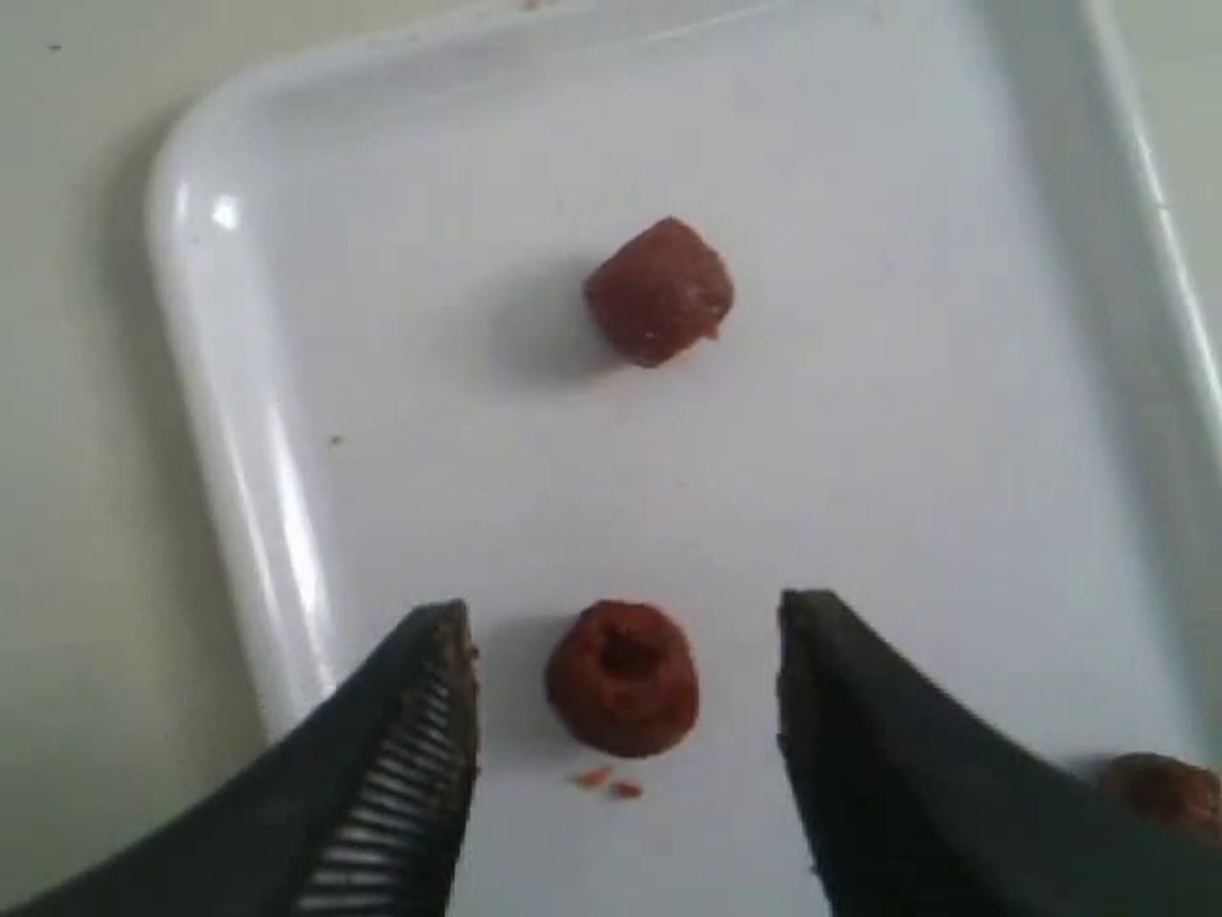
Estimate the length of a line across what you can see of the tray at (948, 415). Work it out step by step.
True size ≈ 20.1 cm
Opposite edges: (228, 559), (1203, 326)
Size in the image = √((1203 - 228)² + (559 - 326)²) = 1002 px
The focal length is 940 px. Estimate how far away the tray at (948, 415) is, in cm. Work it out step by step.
Depth = focal length · true size / size in the image = 940 · 20.1 / 1002 = 18.9 cm
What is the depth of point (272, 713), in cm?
18.1
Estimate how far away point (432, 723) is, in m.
0.091
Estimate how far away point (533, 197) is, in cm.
19.5
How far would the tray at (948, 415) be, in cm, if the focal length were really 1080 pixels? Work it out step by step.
Depth = focal length · true size / size in the image = 1080 · 20.1 / 1002 = 21.7 cm
